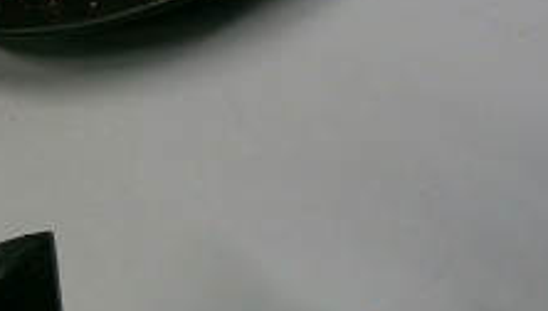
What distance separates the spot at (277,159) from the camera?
0.156 m
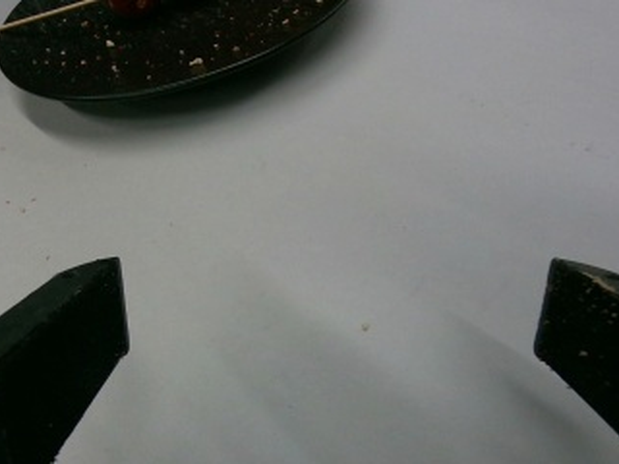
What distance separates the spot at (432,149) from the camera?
0.161 m
